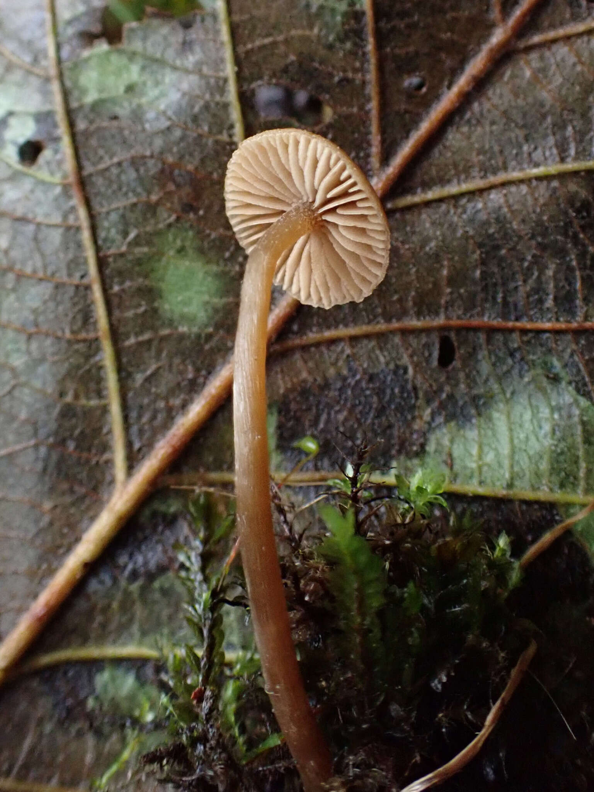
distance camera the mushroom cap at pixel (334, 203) 2.4 in
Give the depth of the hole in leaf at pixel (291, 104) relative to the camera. 2.6 in
